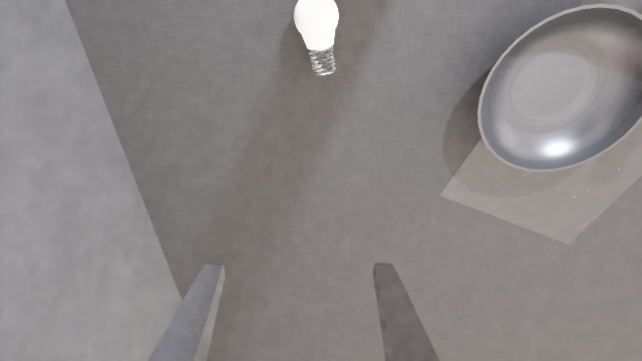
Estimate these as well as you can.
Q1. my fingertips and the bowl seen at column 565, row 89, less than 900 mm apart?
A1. Yes

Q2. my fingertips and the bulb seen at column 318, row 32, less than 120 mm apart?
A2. No

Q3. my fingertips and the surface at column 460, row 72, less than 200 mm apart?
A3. No

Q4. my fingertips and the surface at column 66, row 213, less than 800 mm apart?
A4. Yes

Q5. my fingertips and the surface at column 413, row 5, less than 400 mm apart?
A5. Yes

